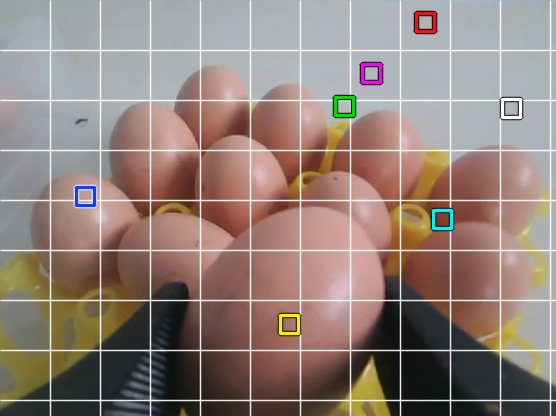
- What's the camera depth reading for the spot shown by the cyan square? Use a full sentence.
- Relative to the camera, the spot shown by the cyan square sits at a depth of 205 millimetres.
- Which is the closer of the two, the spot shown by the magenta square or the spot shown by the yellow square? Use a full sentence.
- Of the spot shown by the magenta square and the spot shown by the yellow square, the camera is closer to the spot shown by the yellow square.
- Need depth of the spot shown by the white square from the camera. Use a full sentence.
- From the lens, the spot shown by the white square is about 339 millimetres away.
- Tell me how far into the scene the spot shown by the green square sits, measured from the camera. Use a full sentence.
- Measured from the camera, the spot shown by the green square is 341 millimetres away.
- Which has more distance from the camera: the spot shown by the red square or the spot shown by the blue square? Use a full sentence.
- Comparing the spot shown by the blue square with the spot shown by the red square, the object at greater depth is the spot shown by the red square.
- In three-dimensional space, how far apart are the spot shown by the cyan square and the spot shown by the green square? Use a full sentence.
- Measured in 3D, the distance from the spot shown by the cyan square to the spot shown by the green square is 160 millimetres.
